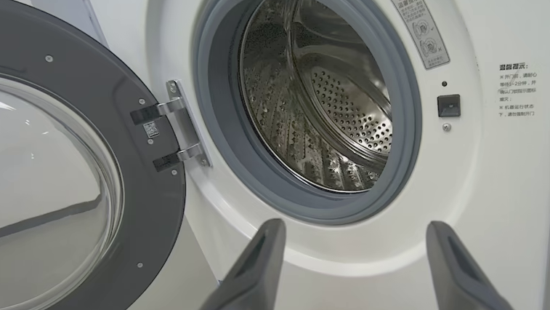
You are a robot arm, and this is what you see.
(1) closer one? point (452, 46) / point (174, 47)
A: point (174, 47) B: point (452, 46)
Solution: B
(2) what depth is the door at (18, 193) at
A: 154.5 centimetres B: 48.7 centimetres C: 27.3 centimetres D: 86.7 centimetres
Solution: B
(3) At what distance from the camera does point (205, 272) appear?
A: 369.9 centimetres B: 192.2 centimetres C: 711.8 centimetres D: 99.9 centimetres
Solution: D
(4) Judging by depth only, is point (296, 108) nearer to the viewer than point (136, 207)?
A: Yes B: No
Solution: B
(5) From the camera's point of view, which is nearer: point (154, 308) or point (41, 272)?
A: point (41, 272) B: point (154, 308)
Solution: A
